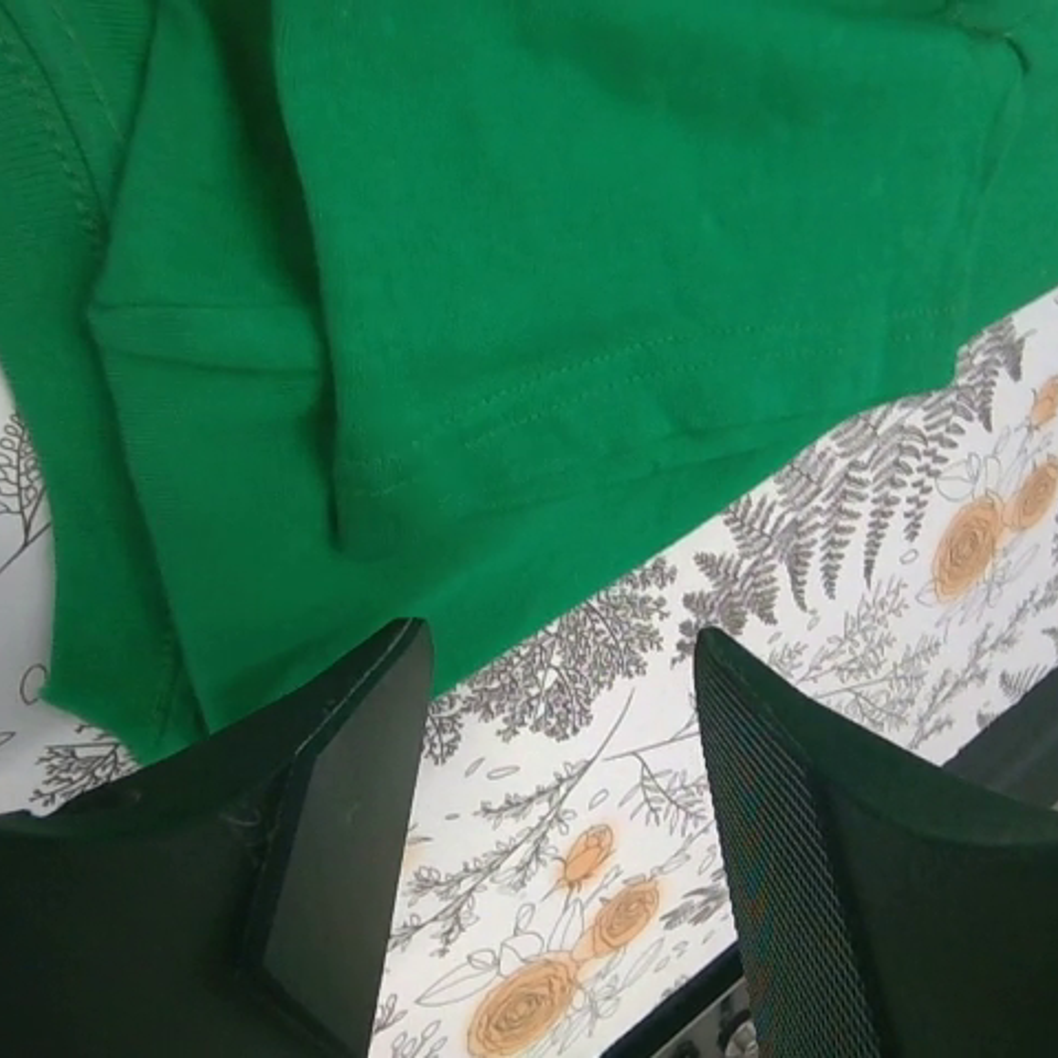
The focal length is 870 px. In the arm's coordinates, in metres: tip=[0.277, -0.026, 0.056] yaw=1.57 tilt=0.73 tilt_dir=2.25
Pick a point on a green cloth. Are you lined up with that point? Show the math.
Green cloth: at (470, 292)
Going straight down, the gripper lands at: (470, 575)
Gap right in the picture ≈ -0.002 m
Gap up in the picture ≈ 0.056 m
Picture right, in the arm's axes = (cos(yaw), sin(yaw)) = (cos(1.57), sin(1.57)) = (0.001, 1.000)
Picture up, in the arm's axes = (-sin(yaw), cos(yaw)) = (-1.000, 0.001)
Move = gap right · picture right + gap up · picture up = -0.002 · (0.001, 1.000) + 0.056 · (-1.000, 0.001) = (-0.056, -0.002) m
Goal = tip + move = (0.277, -0.026) + (-0.056, -0.002) = (0.221, -0.028) m
Distance to move = √((-0.056)² + (-0.002)²) = 0.056 m
Lined up (within 0.02 m)? 0.056 ≥ 0.02, so no
